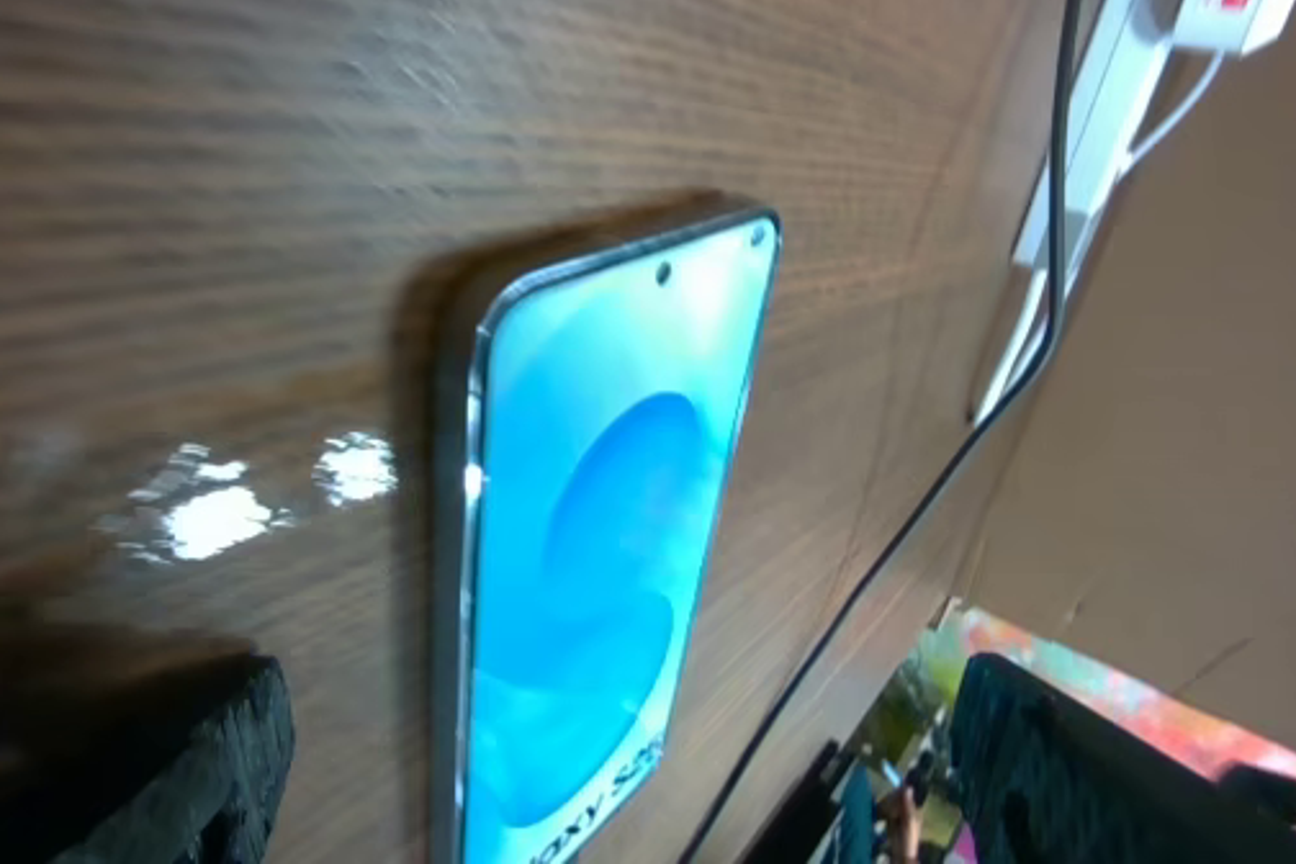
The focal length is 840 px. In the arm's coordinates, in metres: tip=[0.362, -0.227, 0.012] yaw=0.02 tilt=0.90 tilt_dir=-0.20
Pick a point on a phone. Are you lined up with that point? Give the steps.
Phone: at (605, 325)
Spot straight below the gripper: (459, 585)
Error right in the image ≈ 0.030 m
Error up in the image ≈ 0.026 m
Image right, in the arm's axes = (cos(yaw), sin(yaw)) = (cos(0.02), sin(0.02)) = (1.000, 0.020)
Image up, in the arm's axes = (-sin(yaw), cos(yaw)) = (-0.020, 1.000)
Move = error right * image right + error up * image up = 0.030 * (1.000, 0.020) + 0.026 * (-0.020, 1.000) = (0.029, 0.027) m
Goal = tip + move = (0.362, -0.227) + (0.029, 0.027) = (0.391, -0.200) m
Length of the move = sqrt(0.029^2 + 0.027^2) = 0.040 m
Lined up (within 0.02 m)? 0.040 >= 0.02, so no
